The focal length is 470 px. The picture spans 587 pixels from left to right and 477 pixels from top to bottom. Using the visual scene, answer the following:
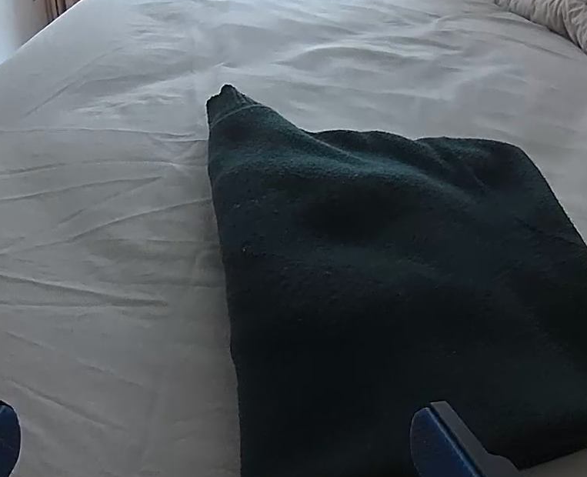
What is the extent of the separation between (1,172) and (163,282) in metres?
0.177

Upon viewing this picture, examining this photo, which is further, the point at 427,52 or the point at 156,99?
the point at 427,52

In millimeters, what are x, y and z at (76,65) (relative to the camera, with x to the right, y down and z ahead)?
(-234, -198, 468)

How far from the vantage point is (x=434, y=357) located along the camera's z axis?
207 mm

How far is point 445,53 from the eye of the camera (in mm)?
655

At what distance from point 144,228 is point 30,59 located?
365 mm

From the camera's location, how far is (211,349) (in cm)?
22.2

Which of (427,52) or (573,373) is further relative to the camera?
(427,52)

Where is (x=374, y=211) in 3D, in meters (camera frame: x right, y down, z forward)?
(0.045, -0.015, 0.264)

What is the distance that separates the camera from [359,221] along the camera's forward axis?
0.259 m

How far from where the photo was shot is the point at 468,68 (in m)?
0.620

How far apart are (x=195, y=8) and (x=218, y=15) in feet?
0.181

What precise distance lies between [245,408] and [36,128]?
0.309m

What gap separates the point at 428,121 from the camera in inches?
17.53

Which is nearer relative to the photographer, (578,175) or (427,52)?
(578,175)

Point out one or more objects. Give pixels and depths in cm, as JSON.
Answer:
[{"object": "folded dark garment", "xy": [406, 302], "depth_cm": 22.0}, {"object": "bed", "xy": [75, 202], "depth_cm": 28.9}]

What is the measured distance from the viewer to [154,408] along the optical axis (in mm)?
194

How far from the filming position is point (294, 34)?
0.612 metres
